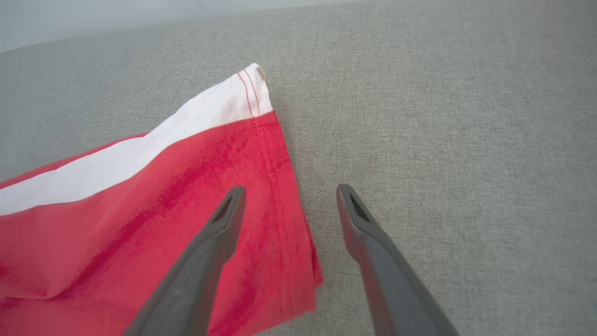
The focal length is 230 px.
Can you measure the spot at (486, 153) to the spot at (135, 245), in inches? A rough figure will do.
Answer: The 3D distance between the spot at (486, 153) and the spot at (135, 245) comes to 10in.
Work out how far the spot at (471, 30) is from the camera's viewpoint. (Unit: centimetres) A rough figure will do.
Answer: Measured from the camera, the spot at (471, 30) is 20cm away.
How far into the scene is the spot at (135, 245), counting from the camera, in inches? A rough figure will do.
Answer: The distance between the lens and the spot at (135, 245) is 6in.
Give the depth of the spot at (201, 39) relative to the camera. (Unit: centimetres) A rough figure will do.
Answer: Looking through the camera, the spot at (201, 39) is about 25cm away.
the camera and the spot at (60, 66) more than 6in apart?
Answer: yes
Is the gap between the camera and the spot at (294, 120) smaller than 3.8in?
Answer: no
